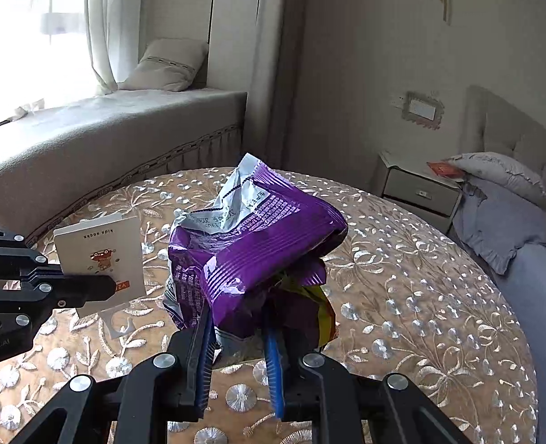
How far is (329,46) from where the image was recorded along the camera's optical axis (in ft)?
4.475

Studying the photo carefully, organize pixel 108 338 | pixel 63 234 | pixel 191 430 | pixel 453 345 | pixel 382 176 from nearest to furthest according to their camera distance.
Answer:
pixel 63 234
pixel 191 430
pixel 108 338
pixel 453 345
pixel 382 176

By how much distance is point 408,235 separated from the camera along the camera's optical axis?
47.0 cm

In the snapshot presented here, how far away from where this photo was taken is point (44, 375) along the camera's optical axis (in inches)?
5.86

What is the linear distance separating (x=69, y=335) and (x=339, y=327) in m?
0.272

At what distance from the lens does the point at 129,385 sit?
57 mm

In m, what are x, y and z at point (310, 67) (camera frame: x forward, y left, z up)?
(1.447, -0.248, 0.914)

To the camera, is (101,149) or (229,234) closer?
(229,234)

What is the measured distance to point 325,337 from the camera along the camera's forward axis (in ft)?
0.421

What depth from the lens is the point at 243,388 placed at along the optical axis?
0.638 ft

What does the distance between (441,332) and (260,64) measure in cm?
108.0

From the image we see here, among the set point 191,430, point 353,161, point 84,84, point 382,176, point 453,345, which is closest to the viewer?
point 191,430

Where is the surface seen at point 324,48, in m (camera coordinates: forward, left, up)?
(1.374, -0.330, 1.017)

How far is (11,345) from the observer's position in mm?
69

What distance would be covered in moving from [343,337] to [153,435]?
24.5cm

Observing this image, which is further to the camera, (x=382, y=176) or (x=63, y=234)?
(x=382, y=176)

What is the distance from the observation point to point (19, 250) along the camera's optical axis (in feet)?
0.365

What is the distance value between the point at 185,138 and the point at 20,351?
2.503 ft

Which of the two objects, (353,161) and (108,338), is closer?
(108,338)

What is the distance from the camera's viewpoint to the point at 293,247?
0.353ft

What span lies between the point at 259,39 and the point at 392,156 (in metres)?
0.958

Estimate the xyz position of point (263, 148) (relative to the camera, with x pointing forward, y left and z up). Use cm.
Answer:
(115.9, 3.7, 31.3)

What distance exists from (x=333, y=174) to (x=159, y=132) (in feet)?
4.257
